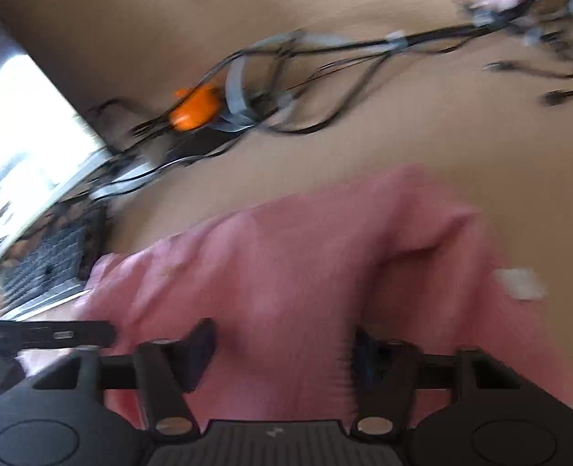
- farther from viewpoint the spot at (502, 69) vs the spot at (361, 90): The spot at (361, 90).
- camera proximity the spot at (522, 45) vs the spot at (346, 64): The spot at (522, 45).
- farther from viewpoint the spot at (376, 100) vs the spot at (501, 276): The spot at (376, 100).
- the spot at (61, 439) camera depth: 4.1 centimetres.
- distance from the spot at (522, 45) to the spot at (61, 439): 34.2 centimetres.
